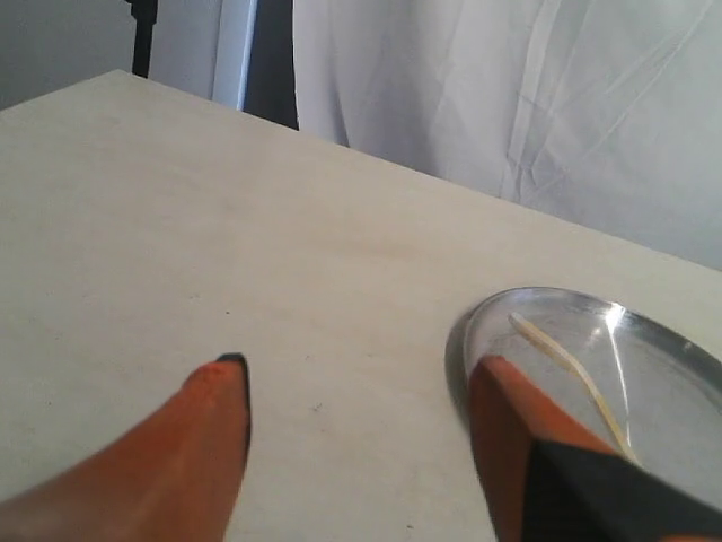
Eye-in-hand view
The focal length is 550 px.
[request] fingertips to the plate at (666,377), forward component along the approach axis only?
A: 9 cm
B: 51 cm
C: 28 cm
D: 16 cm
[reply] C
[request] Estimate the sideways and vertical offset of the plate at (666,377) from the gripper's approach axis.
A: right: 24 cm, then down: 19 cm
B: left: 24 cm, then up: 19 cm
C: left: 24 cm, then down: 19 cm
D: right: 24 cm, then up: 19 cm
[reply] A
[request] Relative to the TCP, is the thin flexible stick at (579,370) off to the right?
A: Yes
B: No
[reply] A
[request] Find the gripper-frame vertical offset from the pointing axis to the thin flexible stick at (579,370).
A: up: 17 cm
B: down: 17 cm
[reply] B
